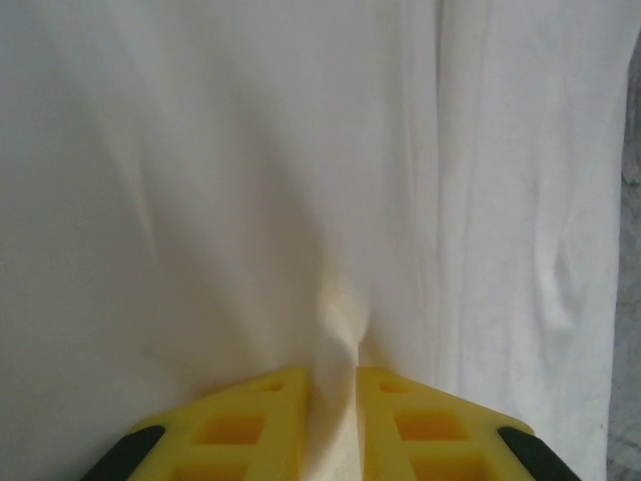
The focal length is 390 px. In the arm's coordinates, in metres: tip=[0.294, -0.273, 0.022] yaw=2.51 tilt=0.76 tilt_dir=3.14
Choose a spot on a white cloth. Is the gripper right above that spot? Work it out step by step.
White cloth: at (207, 157)
Spot straight below the gripper: (328, 387)
Offset right in the picture ≈ -0.028 m
Offset up in the picture ≈ 0.052 m
Picture right, in the arm's axes = (cos(yaw), sin(yaw)) = (cos(2.51), sin(2.51)) = (-0.807, 0.590)
Picture up, in the arm's axes = (-sin(yaw), cos(yaw)) = (-0.590, -0.807)
Move = offset right × picture right + offset up × picture up = -0.028 × (-0.807, 0.590) + 0.052 × (-0.590, -0.807) = (-0.008, -0.058) m
Target = tip + move = (0.294, -0.273) + (-0.008, -0.058) = (0.286, -0.331) m
Length of the move = √((-0.008)² + (-0.058)²) = 0.059 m
Lined up (within 0.02 m)? 0.059 ≥ 0.02, so no
